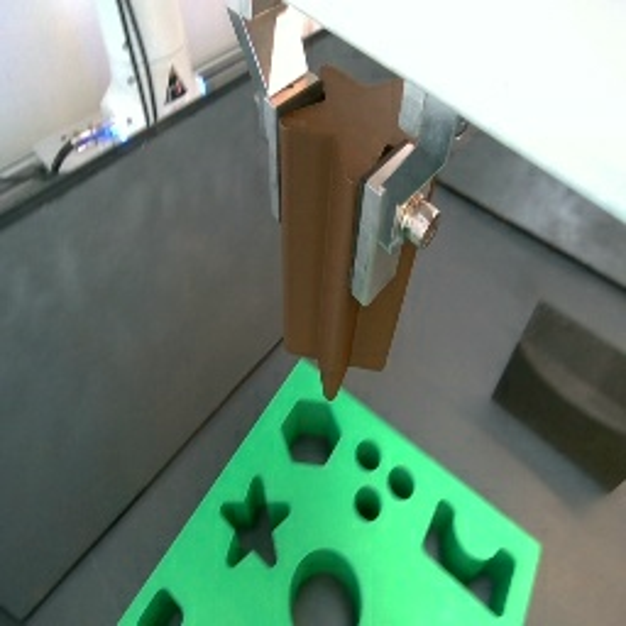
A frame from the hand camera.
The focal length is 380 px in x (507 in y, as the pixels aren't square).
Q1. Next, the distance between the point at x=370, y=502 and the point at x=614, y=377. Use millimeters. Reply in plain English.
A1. A straight line from the point at x=370, y=502 to the point at x=614, y=377 would be 290 millimeters long.

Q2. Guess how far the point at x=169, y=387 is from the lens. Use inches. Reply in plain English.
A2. The estimated depth of the point at x=169, y=387 from the camera is 14.9 inches.

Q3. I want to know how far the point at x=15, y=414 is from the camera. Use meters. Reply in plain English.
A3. In camera coordinates, the point at x=15, y=414 has a depth of 0.310 meters.

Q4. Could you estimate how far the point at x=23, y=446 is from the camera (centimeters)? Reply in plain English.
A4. Looking through the camera, the point at x=23, y=446 is about 31.2 centimeters away.

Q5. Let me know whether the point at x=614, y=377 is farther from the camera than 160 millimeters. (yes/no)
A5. Yes

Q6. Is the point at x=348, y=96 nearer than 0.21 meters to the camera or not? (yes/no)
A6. Yes

